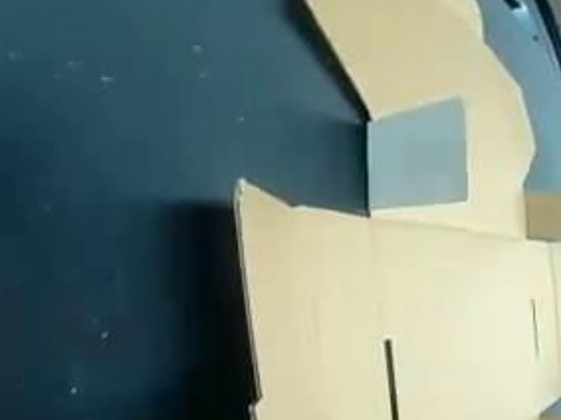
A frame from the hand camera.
what depth is the spot at (x=381, y=159) at
[millimeters] Roughly is fine.
Depth: 155 mm.

Depth to the spot at (x=268, y=104), please. [millimeters] Roughly is fine.
I'd say 137 mm.

How far is it from the spot at (x=268, y=104) over to the spot at (x=409, y=8) (millimeters)? Roughly is fine.
I get 148 mm.

